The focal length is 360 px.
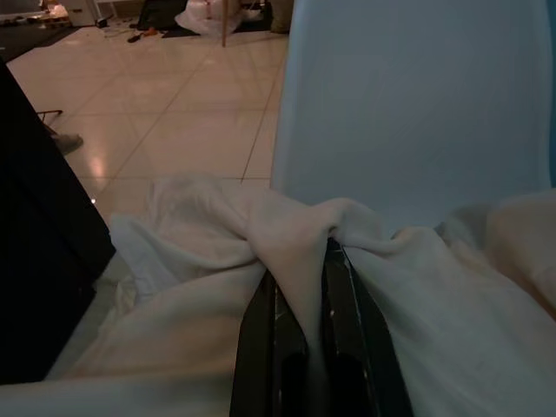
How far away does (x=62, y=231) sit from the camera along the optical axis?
2.814 feet

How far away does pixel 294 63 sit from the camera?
14.84 inches

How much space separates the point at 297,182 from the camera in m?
0.40

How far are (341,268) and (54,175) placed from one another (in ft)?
3.17

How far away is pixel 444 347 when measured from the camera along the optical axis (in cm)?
8.7

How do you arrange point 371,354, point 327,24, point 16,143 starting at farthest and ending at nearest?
point 16,143, point 327,24, point 371,354

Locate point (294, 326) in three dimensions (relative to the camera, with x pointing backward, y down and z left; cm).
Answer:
(-7.3, 2.4, -0.3)

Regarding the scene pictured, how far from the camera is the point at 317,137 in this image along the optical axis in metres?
0.40

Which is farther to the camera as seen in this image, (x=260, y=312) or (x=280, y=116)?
(x=280, y=116)

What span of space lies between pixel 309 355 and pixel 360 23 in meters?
0.38

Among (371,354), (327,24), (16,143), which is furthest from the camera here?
(16,143)

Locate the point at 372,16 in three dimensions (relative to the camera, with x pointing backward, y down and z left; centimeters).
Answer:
(-36.9, -20.2, -9.5)

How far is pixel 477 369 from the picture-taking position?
84mm

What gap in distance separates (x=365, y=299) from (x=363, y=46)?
364 mm

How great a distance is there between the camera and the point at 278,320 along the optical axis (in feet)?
0.24

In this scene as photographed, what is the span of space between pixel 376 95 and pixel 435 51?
0.252 feet

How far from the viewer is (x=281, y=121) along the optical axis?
392 mm

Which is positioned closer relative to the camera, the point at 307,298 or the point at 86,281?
the point at 307,298

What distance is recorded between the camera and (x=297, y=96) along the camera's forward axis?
38.6 cm

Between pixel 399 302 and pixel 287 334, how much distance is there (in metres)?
0.04

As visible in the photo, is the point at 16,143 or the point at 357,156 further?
the point at 16,143

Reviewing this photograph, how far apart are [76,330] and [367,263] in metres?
0.97

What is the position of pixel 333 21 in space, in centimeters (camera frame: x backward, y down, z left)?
(-36.9, -19.7, -5.4)
